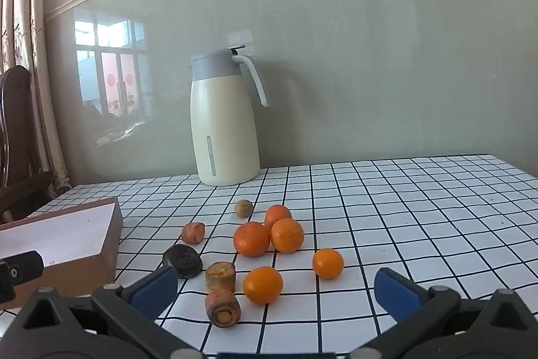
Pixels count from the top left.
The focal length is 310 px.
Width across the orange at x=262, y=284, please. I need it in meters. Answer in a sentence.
A gripper closing on the orange at x=262, y=284 needs an opening of about 0.036 m.
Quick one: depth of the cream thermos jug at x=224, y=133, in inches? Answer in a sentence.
The depth of the cream thermos jug at x=224, y=133 is 22.1 in.
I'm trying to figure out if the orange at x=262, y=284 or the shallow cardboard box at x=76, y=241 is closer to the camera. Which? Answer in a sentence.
Of the orange at x=262, y=284 and the shallow cardboard box at x=76, y=241, the one in front from the camera's view is the orange.
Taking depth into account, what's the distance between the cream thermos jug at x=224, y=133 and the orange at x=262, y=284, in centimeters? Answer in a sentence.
The cream thermos jug at x=224, y=133 and the orange at x=262, y=284 are 37.3 cm apart.
